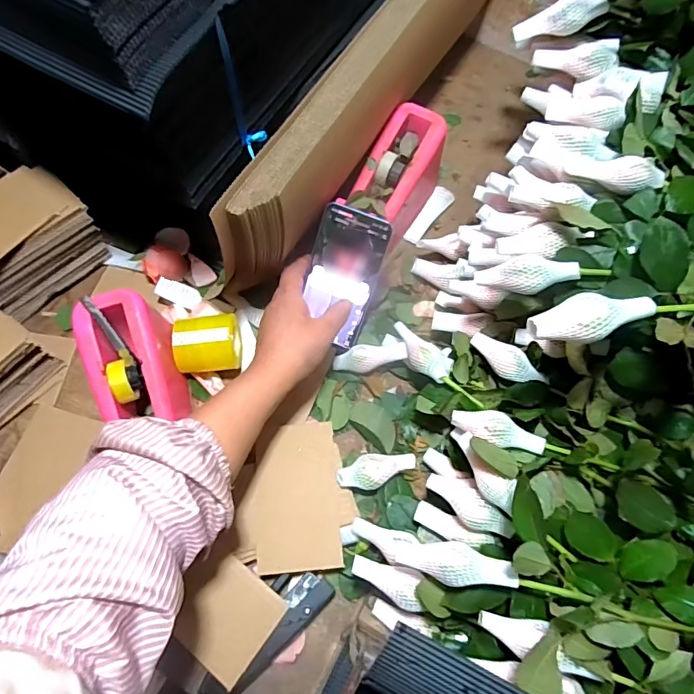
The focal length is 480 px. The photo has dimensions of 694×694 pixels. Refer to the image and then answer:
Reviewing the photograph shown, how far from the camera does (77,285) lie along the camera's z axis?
1.870ft

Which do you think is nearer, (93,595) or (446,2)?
(93,595)

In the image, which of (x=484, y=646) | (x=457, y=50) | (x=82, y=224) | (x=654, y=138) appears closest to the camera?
(x=484, y=646)

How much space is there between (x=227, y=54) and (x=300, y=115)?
0.239 ft

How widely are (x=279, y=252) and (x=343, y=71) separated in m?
0.178

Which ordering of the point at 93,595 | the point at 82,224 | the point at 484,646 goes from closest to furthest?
the point at 93,595, the point at 484,646, the point at 82,224

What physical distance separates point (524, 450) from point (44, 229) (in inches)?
20.24

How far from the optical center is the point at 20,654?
241 millimetres

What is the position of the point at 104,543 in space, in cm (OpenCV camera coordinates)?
(-14.5, 11.8, 29.1)

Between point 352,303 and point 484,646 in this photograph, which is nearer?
point 484,646

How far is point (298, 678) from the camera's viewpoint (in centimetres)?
44.1

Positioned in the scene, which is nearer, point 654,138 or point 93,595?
point 93,595

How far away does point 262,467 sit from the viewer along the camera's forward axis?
1.587 ft

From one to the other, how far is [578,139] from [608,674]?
1.394 ft

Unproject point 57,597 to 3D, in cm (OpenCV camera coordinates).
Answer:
(-15.5, 13.4, 25.9)

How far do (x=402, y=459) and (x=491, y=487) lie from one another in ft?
0.359

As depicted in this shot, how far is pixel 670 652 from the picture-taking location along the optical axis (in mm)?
319

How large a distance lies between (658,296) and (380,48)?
1.096 ft

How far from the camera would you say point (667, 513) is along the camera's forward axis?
1.136ft

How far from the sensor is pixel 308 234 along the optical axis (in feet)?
1.702

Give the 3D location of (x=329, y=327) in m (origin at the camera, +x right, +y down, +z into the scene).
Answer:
(-0.017, -0.019, 0.469)

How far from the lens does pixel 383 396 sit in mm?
530

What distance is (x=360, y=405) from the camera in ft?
1.729
